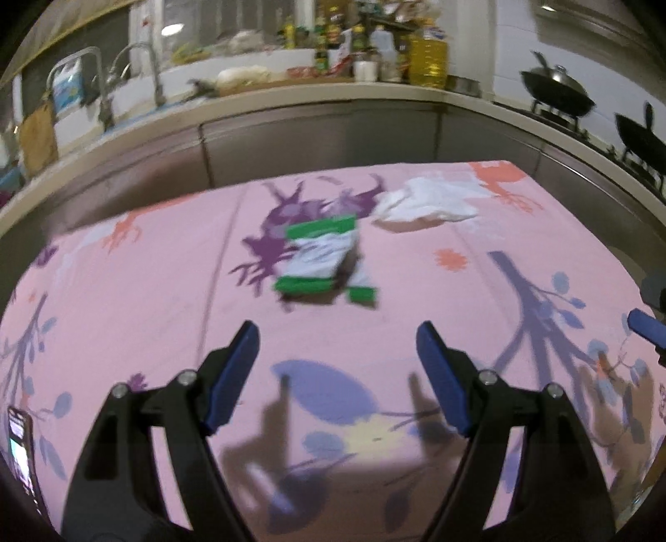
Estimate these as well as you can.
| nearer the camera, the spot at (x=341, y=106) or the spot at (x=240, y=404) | the spot at (x=240, y=404) |
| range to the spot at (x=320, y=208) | 11.7 inches |
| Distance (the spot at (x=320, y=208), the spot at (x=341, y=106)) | 16.8 inches |
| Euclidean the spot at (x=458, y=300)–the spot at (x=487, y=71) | 50.9 inches |
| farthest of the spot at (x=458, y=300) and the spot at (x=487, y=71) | the spot at (x=487, y=71) |
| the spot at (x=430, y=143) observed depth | 31.6 inches |
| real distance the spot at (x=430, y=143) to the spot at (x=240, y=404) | 36.6 inches |
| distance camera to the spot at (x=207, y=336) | 6.7 inches |
